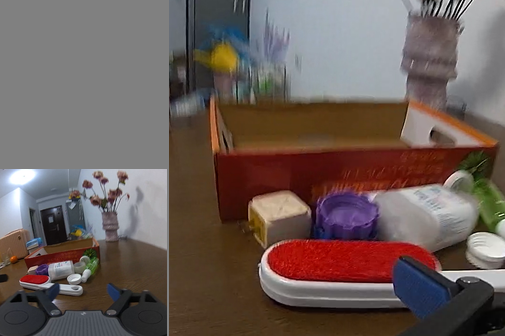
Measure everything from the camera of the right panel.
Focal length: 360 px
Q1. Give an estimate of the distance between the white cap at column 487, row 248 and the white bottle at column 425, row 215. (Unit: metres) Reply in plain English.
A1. Estimated: 0.072 m.

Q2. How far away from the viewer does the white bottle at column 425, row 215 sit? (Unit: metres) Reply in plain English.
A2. Around 0.289 m.

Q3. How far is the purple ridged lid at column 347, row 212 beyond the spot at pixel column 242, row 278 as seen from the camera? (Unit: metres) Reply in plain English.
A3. It's 0.042 m farther away.

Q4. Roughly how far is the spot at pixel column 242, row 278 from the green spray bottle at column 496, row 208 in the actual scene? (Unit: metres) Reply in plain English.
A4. Around 0.263 m, point to point.

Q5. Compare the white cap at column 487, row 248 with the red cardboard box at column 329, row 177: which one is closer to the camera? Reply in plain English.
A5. It looks like the white cap is nearer.

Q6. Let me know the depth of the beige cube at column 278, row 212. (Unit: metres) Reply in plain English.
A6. Close to 0.289 m.

